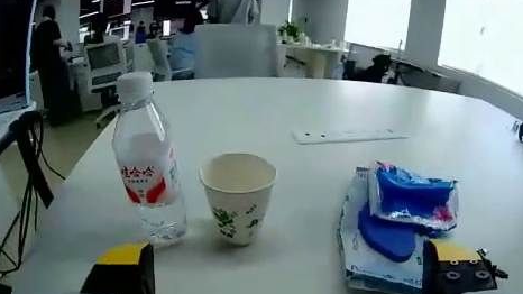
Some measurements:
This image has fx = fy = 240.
Question: A vertical line sweeps across the photo from left to right. Which does it reach last, the white power strip or the paper cup?
Answer: The white power strip

Question: Suppose you tipped the photo onto its side so its top edge faced right. Which of the paper cup or the white power strip would sit nearer the left edge?
Answer: The paper cup

Question: Shove the white power strip toward the paper cup: does it go right or left in this picture?
Answer: Left

Question: Rotate this image 180 degrees: would the paper cup then appear lower than the white power strip?
Answer: No

